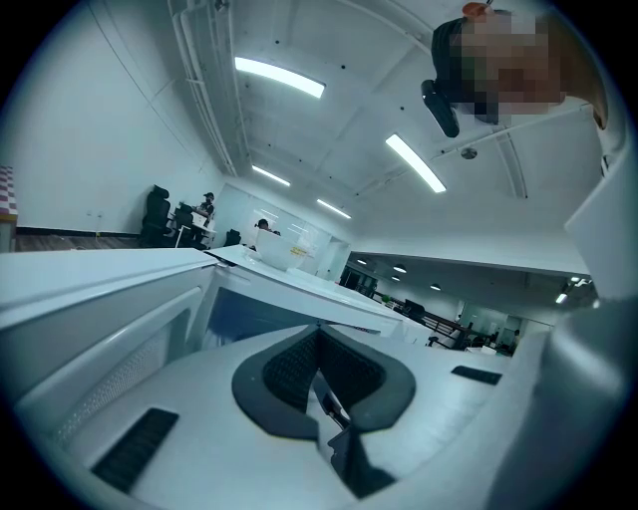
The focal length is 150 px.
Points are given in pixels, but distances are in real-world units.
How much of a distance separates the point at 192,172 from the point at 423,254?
19.416ft

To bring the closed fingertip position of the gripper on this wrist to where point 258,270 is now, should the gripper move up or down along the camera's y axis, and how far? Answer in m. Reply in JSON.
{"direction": "up", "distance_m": 0.032}

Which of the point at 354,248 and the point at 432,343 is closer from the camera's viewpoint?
the point at 432,343

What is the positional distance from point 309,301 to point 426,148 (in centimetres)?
337.8

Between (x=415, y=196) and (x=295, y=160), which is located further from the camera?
(x=295, y=160)

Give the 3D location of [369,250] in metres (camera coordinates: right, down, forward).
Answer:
(1.637, -0.079, 4.676)

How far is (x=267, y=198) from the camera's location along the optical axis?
5.015 m

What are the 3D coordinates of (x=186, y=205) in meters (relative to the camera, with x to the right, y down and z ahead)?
(-2.739, -0.991, 2.487)

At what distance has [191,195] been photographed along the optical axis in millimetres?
3284

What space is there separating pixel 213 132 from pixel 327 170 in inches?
127.66

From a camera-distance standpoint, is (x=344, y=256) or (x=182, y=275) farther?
(x=344, y=256)

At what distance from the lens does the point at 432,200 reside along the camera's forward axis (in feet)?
10.093

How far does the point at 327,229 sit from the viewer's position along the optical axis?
5.426m

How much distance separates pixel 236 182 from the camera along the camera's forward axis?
4751 millimetres

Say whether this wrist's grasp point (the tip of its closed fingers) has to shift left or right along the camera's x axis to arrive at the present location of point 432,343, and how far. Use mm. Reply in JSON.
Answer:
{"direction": "right", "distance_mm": 1546}

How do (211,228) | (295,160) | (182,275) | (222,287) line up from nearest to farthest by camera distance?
(182,275), (222,287), (211,228), (295,160)

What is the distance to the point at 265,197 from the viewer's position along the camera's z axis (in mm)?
4996

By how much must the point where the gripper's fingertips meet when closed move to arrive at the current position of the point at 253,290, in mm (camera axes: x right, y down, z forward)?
(-84, -9, 57)

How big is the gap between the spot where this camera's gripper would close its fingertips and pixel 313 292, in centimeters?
9.0

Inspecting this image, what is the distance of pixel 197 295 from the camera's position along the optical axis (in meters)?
0.110

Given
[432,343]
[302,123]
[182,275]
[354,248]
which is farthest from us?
[354,248]

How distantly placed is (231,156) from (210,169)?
776 millimetres

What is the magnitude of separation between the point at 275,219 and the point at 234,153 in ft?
8.487

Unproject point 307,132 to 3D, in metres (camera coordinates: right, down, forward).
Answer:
(-0.256, -2.909, 3.076)

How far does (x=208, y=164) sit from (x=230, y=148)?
79.8 cm

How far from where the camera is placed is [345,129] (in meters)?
2.614

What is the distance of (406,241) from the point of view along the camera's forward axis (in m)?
3.540
